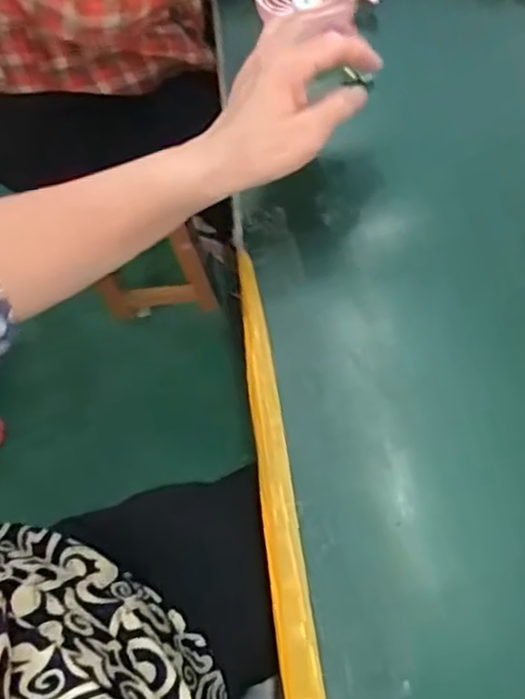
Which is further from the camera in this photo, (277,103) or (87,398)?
(87,398)

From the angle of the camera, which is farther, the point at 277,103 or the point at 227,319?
the point at 227,319

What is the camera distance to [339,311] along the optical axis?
466mm

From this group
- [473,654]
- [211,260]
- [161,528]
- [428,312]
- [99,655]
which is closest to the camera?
[473,654]

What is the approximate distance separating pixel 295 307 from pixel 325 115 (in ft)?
0.438

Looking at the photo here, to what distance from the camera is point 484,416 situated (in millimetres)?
416

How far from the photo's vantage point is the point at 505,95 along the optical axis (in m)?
0.526

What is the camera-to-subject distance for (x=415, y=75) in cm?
54.4

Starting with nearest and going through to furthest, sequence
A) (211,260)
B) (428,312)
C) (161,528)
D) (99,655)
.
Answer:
(99,655) < (428,312) < (161,528) < (211,260)

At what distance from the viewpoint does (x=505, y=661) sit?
34.8cm

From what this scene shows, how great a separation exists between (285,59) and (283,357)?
199 mm

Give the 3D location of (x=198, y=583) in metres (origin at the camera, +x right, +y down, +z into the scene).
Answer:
(-0.049, 0.194, 0.575)

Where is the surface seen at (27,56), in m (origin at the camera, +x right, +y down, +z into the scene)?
(-0.245, -0.316, 0.727)

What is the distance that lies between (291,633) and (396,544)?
77 mm

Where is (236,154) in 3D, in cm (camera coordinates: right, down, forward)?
(-1.5, -12.7, 42.1)

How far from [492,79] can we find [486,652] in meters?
0.445

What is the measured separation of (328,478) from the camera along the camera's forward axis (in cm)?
41.8

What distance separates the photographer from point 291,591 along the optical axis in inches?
15.23

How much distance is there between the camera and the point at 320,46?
42.8 centimetres

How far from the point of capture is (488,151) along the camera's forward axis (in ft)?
1.660

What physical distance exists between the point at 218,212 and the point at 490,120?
650mm

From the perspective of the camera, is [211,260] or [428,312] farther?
[211,260]

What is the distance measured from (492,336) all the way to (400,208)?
125 millimetres
